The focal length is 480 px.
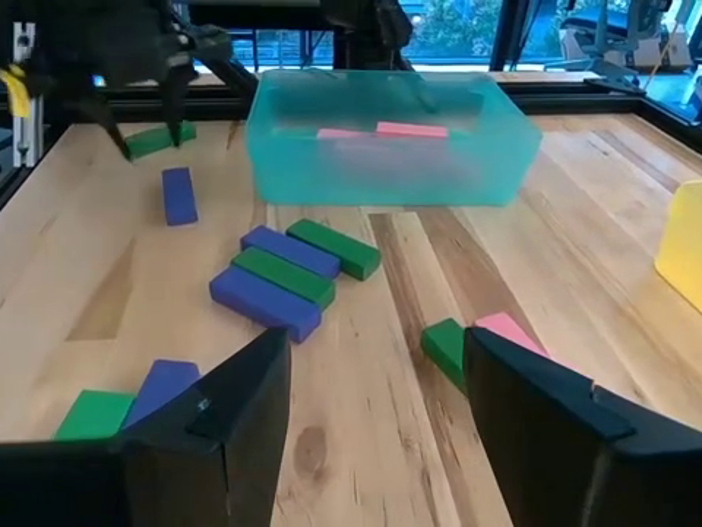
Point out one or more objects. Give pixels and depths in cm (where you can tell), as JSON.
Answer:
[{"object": "purple block", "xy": [177, 193], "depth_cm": 41.2}, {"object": "green block", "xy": [161, 139]}]

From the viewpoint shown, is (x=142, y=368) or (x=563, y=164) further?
(x=563, y=164)

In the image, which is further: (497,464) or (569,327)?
(569,327)

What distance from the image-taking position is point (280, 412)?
90 mm

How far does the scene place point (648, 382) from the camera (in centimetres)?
28.6

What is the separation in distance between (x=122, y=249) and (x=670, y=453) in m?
0.382

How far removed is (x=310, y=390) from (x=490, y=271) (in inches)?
6.79

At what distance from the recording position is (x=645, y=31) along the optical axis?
3169mm

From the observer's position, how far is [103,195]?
428 millimetres

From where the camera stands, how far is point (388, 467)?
237 mm

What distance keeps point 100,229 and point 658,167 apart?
1.849 feet

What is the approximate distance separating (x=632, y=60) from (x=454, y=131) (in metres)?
3.503

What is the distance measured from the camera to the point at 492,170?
41.2cm

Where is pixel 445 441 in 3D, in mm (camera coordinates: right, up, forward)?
(49, -93, 249)

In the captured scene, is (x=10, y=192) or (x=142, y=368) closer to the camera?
(x=142, y=368)

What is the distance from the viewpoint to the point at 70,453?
0.115ft

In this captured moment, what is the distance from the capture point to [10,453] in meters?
0.035

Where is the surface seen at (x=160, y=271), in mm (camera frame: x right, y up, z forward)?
(-141, -6, 348)
